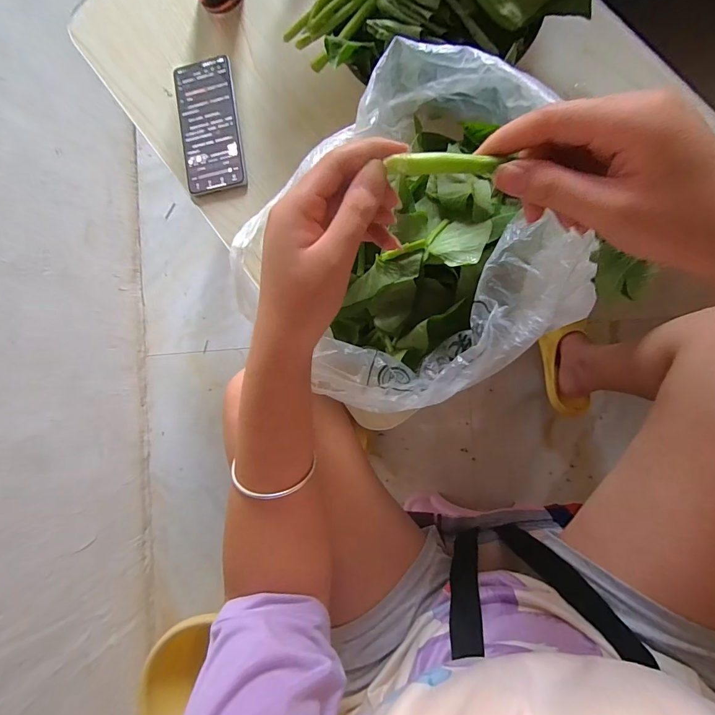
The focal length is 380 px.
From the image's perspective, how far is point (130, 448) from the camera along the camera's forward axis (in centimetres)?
88.3

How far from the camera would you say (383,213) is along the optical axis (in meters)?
0.241

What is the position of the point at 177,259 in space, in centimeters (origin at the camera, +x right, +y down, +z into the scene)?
(-45.0, -24.6, 97.0)

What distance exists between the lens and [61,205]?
781mm

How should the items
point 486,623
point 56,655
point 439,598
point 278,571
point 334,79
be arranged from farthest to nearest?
1. point 56,655
2. point 334,79
3. point 439,598
4. point 486,623
5. point 278,571

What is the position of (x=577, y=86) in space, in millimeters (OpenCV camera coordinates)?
(237, -292, 414)

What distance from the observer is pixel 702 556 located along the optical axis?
326 mm

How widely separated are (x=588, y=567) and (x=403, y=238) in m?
0.391

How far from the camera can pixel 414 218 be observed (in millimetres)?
314

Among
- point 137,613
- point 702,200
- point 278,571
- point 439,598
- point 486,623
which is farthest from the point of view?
point 137,613

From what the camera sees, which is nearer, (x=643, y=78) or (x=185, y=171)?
(x=643, y=78)

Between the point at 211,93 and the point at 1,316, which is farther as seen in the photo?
the point at 1,316

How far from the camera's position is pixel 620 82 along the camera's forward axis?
398 mm

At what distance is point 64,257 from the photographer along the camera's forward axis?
772 mm

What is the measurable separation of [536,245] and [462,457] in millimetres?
621

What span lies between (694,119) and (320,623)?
37.7 centimetres

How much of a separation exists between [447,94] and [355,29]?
14.0 centimetres

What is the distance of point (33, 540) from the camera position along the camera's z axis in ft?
2.091

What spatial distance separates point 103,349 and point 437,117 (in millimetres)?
807

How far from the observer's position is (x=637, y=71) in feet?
1.279

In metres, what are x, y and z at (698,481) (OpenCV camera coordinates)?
(0.284, 0.103, 0.316)

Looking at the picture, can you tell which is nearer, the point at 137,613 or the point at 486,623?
the point at 486,623

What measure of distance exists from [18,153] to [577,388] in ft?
3.611
